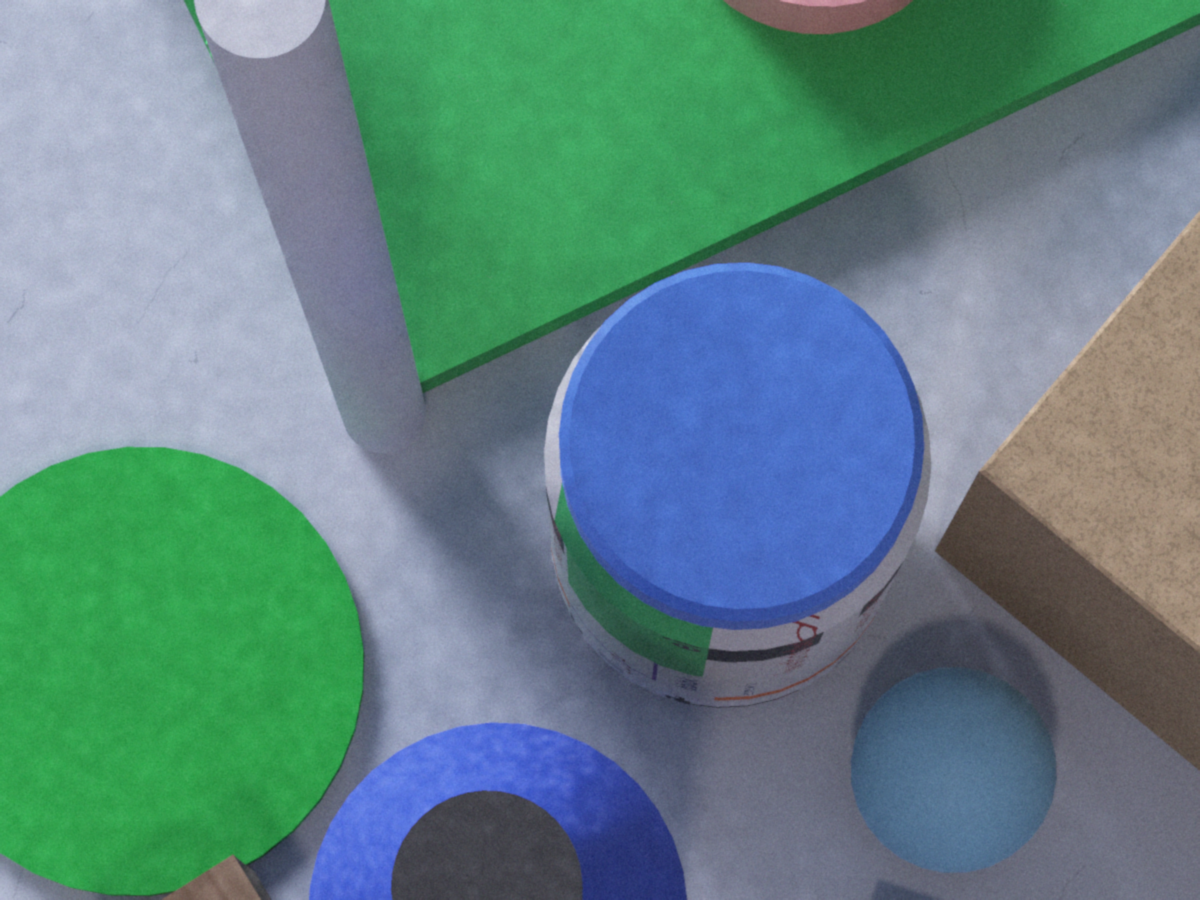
[request] Camera distance of the jar at 733,483? No need to be exact.
[reply] 647 millimeters
[request] What's the range from the camera to the ball at 953,769? No need to be exact.
[reply] 707 millimeters
[request] I want to know how far the spot at pixel 1001,695 is from the camera. No need to be exact.
[reply] 718 millimeters
[request] Estimate how far the jar at 733,483 lies from the ball at 953,769 in the physical scene. No need to be exact.
[reply] 96 millimeters
[request] Tell me how far into the scene the coaster at 165,669 sits, measured from the camera. No need to be exact.
[reply] 750 millimeters
[request] Tell me whether the spot at pixel 321,92 is closer to the camera than the spot at pixel 659,333. True or false?
[reply] True
[request] How much distance separates the camera from the spot at pixel 1139,683? No need to be exact.
[reply] 721 millimeters
[request] please estimate depth for the spot at pixel 150,875
No need to be exact.
[reply] 741 millimeters
